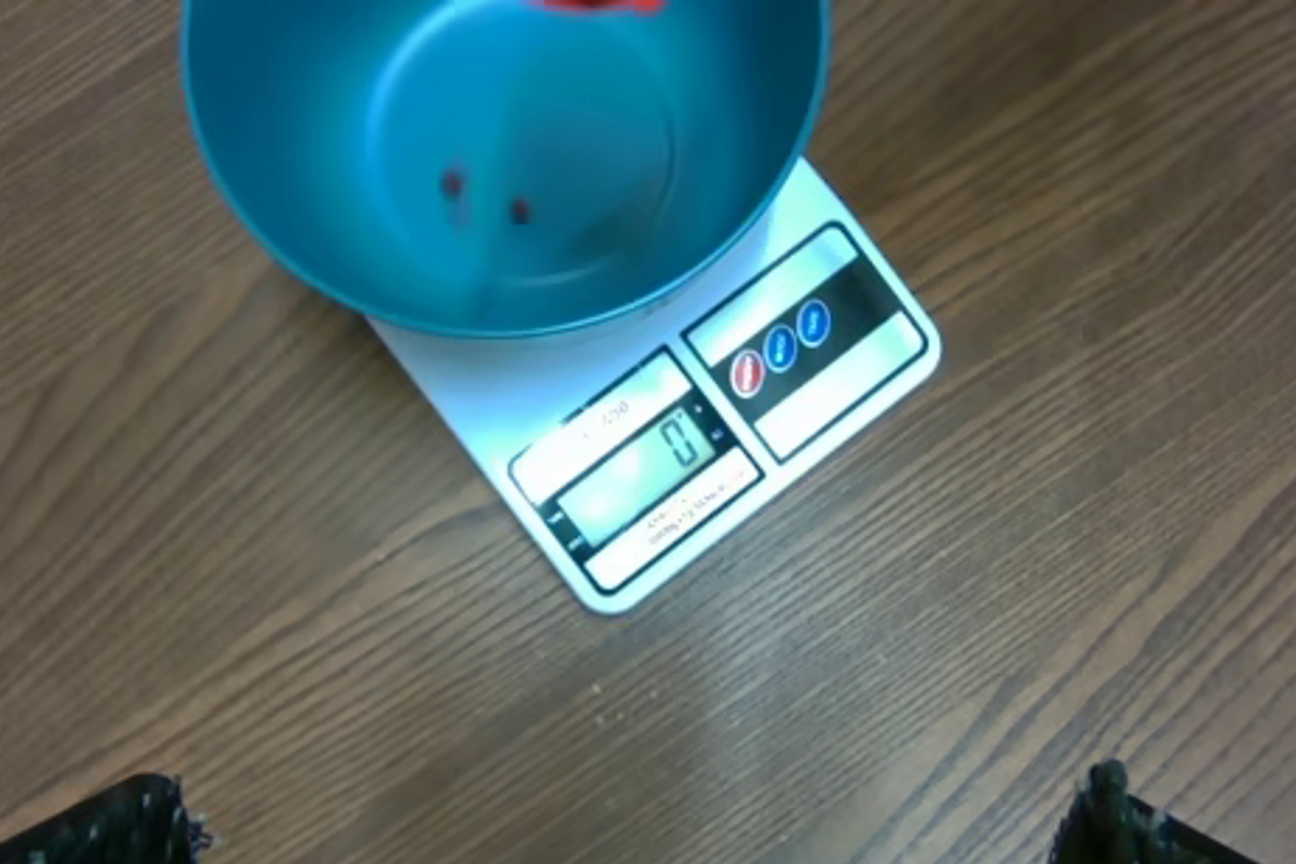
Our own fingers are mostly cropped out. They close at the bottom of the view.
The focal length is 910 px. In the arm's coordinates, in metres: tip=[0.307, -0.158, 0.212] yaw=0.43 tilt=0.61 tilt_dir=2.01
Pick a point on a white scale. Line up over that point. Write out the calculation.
White scale: at (643, 422)
Spot straight below the gripper: (638, 706)
Gap right in the image ≈ 0.000 m
Gap up in the image ≈ 0.094 m
Image right, in the arm's axes = (cos(yaw), sin(yaw)) = (cos(0.43), sin(0.43)) = (0.909, 0.417)
Image up, in the arm's axes = (-sin(yaw), cos(yaw)) = (-0.417, 0.909)
Move = gap right × image right + gap up × image up = 0.000 × (0.909, 0.417) + 0.094 × (-0.417, 0.909) = (-0.039, 0.085) m
Goal = tip + move = (0.307, -0.158) + (-0.039, 0.085) = (0.268, -0.073) m
Length of the move = √((-0.039)² + 0.085²) = 0.094 m
Lined up before moving (within 0.02 m)? 0.094 ≥ 0.02, so no
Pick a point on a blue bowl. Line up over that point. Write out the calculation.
Blue bowl: at (495, 158)
Spot straight below the gripper: (638, 706)
Gap right in the image ≈ -0.048 m
Gap up in the image ≈ 0.177 m
Image right, in the arm's axes = (cos(yaw), sin(yaw)) = (cos(0.43), sin(0.43)) = (0.909, 0.417)
Image up, in the arm's axes = (-sin(yaw), cos(yaw)) = (-0.417, 0.909)
Move = gap right × image right + gap up × image up = -0.048 × (0.909, 0.417) + 0.177 × (-0.417, 0.909) = (-0.117, 0.141) m
Goal = tip + move = (0.307, -0.158) + (-0.117, 0.141) = (0.190, -0.017) m
Length of the move = √((-0.117)² + 0.141²) = 0.183 m
Lined up before moving (within 0.02 m)? 0.183 ≥ 0.02, so no
